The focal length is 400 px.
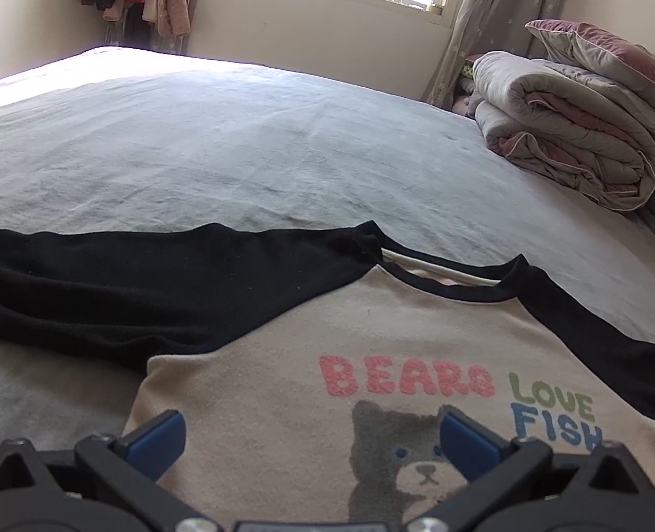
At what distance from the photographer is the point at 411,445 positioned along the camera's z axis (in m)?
0.179

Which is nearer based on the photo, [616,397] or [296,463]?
[296,463]

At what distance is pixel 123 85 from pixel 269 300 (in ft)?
2.626

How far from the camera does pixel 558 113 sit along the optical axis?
2.637 ft

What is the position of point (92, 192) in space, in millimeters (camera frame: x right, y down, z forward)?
(-219, -77, 324)

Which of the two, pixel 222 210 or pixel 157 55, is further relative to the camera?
pixel 157 55

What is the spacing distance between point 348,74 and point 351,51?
150 millimetres

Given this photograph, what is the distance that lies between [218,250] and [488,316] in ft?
0.683

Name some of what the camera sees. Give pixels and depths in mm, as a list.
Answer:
- rolled quilt (571, 123): 807 mm
- grey bedspread (222, 160): 438 mm
- beige shirt (296, 398): 187 mm

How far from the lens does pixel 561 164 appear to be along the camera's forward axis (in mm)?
843

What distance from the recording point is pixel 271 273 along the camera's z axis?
267 millimetres

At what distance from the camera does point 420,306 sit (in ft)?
0.920

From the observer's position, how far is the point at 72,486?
0.070m

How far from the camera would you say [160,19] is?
6.120ft

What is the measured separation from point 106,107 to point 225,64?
0.774m

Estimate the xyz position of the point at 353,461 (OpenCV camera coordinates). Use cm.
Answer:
(1.3, 8.9, 16.5)

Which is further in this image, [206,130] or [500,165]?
[500,165]

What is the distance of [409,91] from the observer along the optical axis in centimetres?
224.6
